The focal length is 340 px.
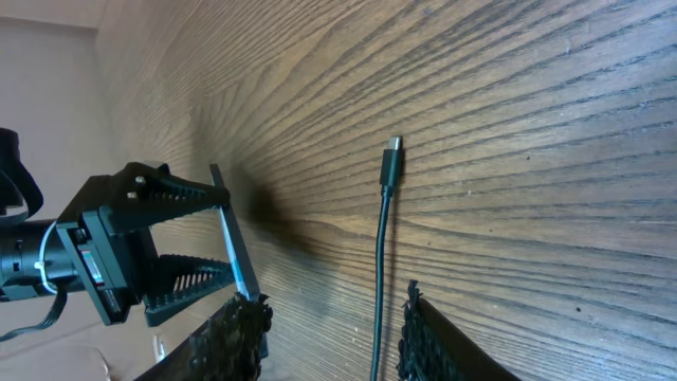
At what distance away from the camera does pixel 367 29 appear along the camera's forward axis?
191mm

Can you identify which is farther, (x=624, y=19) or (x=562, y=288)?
(x=562, y=288)

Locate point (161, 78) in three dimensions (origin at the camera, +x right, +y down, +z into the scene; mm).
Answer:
(-235, -148, 460)

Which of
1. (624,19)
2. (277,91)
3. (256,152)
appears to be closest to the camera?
(624,19)

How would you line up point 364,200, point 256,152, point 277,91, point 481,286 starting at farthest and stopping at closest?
1. point 256,152
2. point 277,91
3. point 364,200
4. point 481,286

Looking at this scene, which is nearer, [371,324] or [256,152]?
[371,324]

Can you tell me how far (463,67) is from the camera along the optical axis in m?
0.15

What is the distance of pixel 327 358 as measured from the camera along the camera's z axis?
0.28 m

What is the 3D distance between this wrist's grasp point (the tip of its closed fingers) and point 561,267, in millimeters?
104

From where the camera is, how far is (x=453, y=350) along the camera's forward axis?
6.3 centimetres

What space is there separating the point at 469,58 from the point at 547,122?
0.143 feet

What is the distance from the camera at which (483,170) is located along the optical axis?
15.7 centimetres

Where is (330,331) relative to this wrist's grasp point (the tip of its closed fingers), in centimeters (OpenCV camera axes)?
(-0.4, 7.9, 17.8)

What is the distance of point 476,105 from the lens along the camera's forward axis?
154 mm

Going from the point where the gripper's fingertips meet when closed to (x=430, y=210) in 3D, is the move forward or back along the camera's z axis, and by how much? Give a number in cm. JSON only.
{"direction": "forward", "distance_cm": 8.8}

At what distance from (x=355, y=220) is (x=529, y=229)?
106 mm

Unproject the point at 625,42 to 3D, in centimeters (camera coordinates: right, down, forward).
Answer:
(9.7, -4.9, 11.3)

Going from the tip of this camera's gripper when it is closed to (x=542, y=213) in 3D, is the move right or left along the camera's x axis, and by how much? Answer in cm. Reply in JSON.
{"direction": "right", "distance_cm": 8.6}

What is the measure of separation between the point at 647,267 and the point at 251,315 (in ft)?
0.45

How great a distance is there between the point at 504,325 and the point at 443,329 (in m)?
0.11

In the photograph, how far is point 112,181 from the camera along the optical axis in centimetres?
24.1

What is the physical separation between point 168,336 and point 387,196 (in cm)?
72.8

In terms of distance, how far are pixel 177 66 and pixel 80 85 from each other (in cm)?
50.5

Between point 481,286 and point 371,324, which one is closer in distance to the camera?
point 481,286

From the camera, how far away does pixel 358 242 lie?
0.23 metres

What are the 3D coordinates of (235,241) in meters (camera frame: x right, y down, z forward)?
(-0.072, 0.038, 0.246)

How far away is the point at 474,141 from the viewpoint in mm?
158
